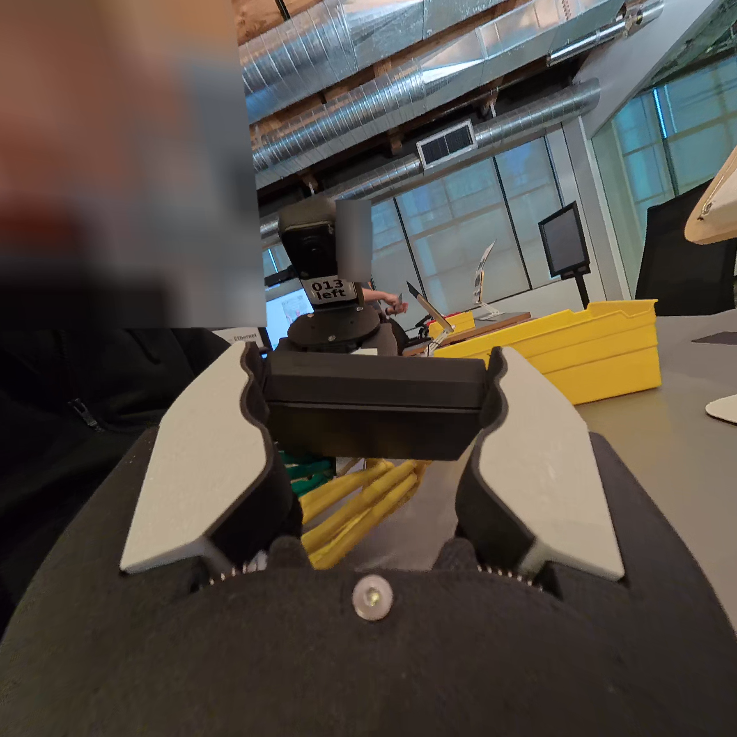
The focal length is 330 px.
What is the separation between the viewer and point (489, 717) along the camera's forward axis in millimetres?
39

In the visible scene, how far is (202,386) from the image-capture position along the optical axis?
0.10 meters

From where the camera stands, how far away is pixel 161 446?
78 millimetres

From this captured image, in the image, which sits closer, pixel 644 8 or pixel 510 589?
pixel 510 589

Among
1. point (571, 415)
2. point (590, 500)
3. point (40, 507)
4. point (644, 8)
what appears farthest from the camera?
point (644, 8)

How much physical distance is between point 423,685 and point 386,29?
3300 millimetres

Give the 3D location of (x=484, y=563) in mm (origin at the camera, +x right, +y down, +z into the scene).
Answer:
(26, 43, 72)

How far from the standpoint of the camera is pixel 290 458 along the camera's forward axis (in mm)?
168

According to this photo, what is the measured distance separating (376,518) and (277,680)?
14.1 centimetres

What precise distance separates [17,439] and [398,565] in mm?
307

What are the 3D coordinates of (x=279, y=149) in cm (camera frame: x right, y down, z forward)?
(-82.7, -204.5, 310.7)

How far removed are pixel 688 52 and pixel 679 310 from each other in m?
4.66

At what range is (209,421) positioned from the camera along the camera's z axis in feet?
0.28

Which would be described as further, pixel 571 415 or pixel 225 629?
pixel 571 415

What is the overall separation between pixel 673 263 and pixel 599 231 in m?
4.21

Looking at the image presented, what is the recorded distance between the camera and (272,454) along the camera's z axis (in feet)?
0.25

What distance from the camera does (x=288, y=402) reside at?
0.395 feet

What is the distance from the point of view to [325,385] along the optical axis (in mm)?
119

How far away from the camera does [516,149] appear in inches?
186.30

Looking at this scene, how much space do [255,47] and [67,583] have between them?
322.0 cm

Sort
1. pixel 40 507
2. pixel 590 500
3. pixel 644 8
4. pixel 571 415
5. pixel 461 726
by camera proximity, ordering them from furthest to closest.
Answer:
pixel 644 8
pixel 40 507
pixel 571 415
pixel 590 500
pixel 461 726

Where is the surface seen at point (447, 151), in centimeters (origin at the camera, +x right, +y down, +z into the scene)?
(98.8, -268.8, 410.9)

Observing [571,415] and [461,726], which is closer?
[461,726]
